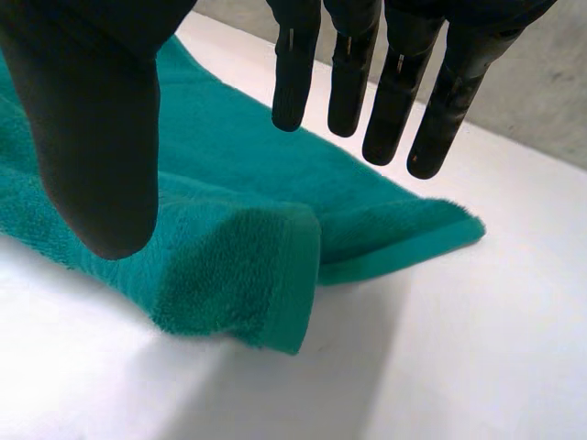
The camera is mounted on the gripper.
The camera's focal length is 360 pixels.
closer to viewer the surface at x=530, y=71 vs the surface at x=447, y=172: surface at x=447, y=172
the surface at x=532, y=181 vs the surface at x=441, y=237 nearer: surface at x=441, y=237
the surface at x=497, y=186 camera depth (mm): 455
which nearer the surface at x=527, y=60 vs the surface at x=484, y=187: surface at x=484, y=187
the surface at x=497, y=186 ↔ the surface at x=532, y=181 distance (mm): 79
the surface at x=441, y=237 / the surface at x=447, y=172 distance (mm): 155
